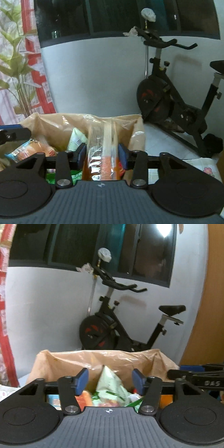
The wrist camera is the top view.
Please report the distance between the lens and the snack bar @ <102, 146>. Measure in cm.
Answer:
That's 12.6 cm.
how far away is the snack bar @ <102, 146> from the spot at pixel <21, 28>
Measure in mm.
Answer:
Approximately 813 mm.
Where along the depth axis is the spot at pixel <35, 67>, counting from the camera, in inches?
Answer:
It's about 25.7 in away.
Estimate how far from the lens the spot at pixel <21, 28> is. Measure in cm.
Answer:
The camera is 48.7 cm from the spot at pixel <21, 28>.
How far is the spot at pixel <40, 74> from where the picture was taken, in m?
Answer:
That's 0.696 m.
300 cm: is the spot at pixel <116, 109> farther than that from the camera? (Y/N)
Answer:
N.
